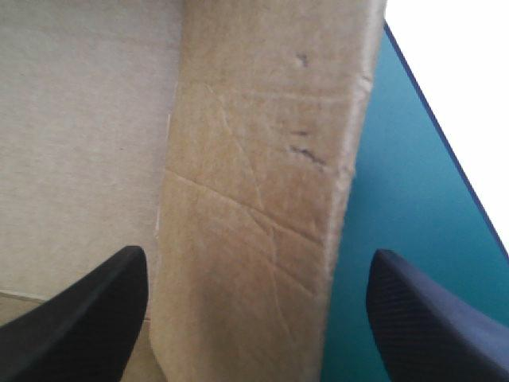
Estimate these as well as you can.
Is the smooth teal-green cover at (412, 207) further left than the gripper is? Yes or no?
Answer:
no
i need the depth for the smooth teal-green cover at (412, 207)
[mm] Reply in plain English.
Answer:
Looking through the camera, the smooth teal-green cover at (412, 207) is about 198 mm away.
